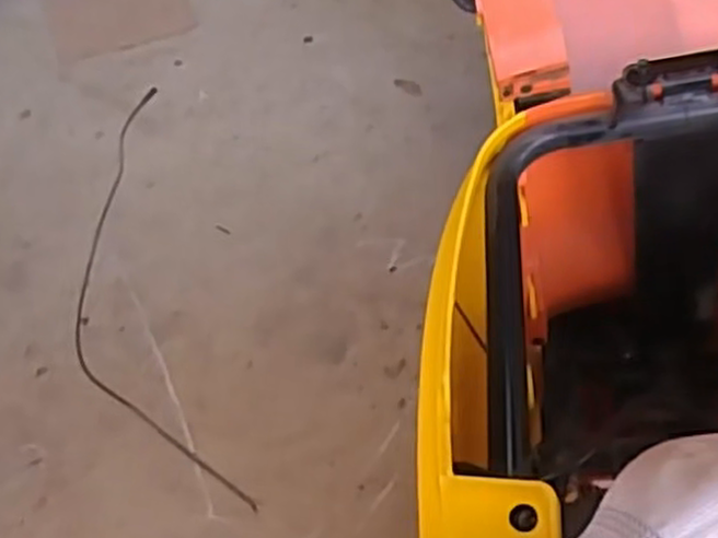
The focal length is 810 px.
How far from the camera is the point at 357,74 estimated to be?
1.366 metres

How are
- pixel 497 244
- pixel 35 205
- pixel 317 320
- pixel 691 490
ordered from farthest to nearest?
pixel 35 205, pixel 317 320, pixel 497 244, pixel 691 490

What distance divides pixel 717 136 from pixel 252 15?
46.54 inches

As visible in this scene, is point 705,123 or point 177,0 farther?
point 177,0

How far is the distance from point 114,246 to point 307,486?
0.455 metres

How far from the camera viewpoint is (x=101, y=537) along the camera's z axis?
0.903 metres

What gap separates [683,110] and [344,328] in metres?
0.687

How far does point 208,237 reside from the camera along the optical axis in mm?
1161

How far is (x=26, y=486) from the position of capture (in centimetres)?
95.4

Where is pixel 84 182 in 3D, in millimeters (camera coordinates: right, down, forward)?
(-418, -133, 1227)

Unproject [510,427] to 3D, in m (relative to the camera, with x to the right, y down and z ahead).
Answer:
(0.069, 0.072, 0.374)

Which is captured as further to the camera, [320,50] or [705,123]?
[320,50]

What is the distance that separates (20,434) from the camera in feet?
3.292

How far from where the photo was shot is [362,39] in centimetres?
143.3

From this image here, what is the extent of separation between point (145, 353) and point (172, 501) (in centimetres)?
21.6

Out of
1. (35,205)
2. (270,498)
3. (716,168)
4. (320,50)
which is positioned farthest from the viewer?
(320,50)

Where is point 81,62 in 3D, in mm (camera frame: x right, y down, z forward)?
(-480, -357, 1393)

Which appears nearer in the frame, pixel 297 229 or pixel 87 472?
pixel 87 472

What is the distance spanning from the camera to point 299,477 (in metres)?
0.962

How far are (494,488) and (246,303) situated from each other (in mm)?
806

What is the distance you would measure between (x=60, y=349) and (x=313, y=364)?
1.124ft

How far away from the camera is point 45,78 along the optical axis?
4.464 feet

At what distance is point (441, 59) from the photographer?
1.392 metres
